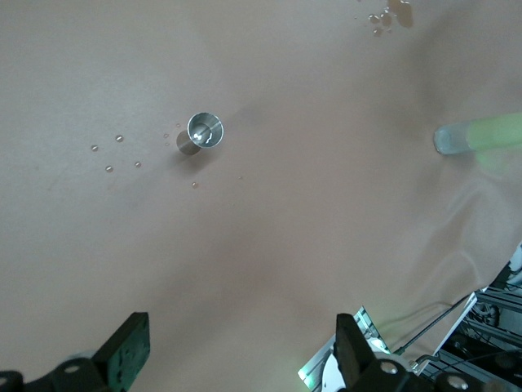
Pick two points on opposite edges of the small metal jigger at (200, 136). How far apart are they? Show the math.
Actual size ≈ 4.3 cm
Edges: (192, 117), (205, 148)
Size in the image = √((205 - 192)² + (148 - 117)²) = 34 px
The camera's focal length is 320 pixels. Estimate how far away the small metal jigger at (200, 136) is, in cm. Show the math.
Distance = focal length × actual size / size in the image = 320 × 4.3 / 34 = 40.5 cm
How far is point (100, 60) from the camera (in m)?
0.46
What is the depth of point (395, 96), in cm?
71.0
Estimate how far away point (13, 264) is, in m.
0.42
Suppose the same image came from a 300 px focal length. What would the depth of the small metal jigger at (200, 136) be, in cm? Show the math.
Distance = focal length × actual size / size in the image = 300 × 4.3 / 34 = 37.9 cm
